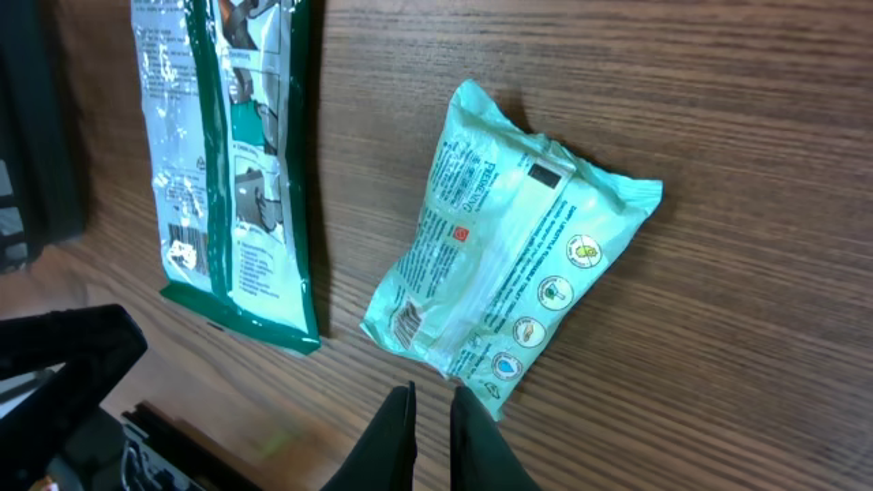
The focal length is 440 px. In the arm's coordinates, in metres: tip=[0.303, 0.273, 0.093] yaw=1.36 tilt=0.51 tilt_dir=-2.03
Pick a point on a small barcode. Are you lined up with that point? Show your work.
Small barcode: pixel (407, 318)
Spot straight below the gripper: (538, 281)
Offset right in the picture ≈ -0.059 m
Offset up in the picture ≈ -0.031 m
Picture right, in the arm's axes = (cos(yaw), sin(yaw)) = (cos(1.36), sin(1.36)) = (0.209, 0.978)
Picture up, in the arm's axes = (-sin(yaw), cos(yaw)) = (-0.978, 0.209)
Move = offset right · picture right + offset up · picture up = -0.059 · (0.209, 0.978) + (-0.031) · (-0.978, 0.209) = (0.018, -0.064) m
New position = tip + move = (0.303, 0.273) + (0.018, -0.064) = (0.321, 0.209) m
Distance to move = √(0.018² + (-0.064)²) = 0.066 m
Lined up (within 0.02 m)? 0.066 ≥ 0.02, so no
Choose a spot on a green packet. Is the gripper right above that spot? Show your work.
Green packet: pixel (532, 218)
Spot straight below the gripper: (538, 281)
Offset right in the picture ≈ -0.004 m
Offset up in the picture ≈ 0.023 m
Picture right, in the arm's axes = (cos(yaw), sin(yaw)) = (cos(1.36), sin(1.36)) = (0.209, 0.978)
Picture up, in the arm's axes = (-sin(yaw), cos(yaw)) = (-0.978, 0.209)
Move = offset right · picture right + offset up · picture up = -0.004 · (0.209, 0.978) + 0.023 · (-0.978, 0.209) = (-0.023, 0.001) m
New position = tip + move = (0.303, 0.273) + (-0.023, 0.001) = (0.280, 0.274) m
Distance to move = √((-0.023)² + 0.001²) = 0.023 m
Lined up (within 0.02 m)? 0.023 ≥ 0.02, so no
